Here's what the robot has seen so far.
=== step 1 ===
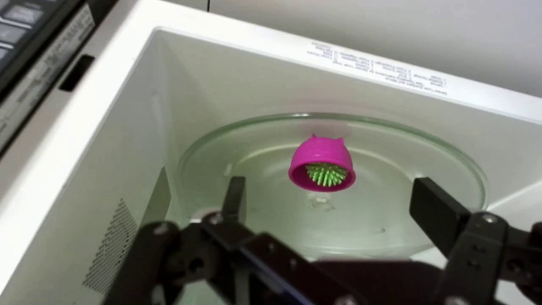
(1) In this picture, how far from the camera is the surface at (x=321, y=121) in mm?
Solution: 272
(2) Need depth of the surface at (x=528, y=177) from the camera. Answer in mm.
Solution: 325
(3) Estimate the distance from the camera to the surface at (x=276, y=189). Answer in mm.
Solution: 400
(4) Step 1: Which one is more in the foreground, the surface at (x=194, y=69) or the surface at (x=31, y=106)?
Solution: surface at (x=31, y=106)
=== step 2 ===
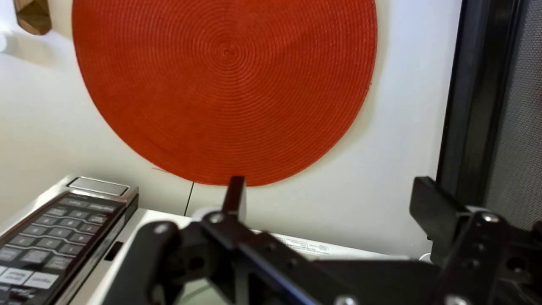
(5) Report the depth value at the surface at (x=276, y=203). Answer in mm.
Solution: 464
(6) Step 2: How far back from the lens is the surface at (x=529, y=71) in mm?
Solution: 337
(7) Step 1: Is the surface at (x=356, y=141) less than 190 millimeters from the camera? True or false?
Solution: False.
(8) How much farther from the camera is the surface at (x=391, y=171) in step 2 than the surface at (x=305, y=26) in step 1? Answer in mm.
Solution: 174
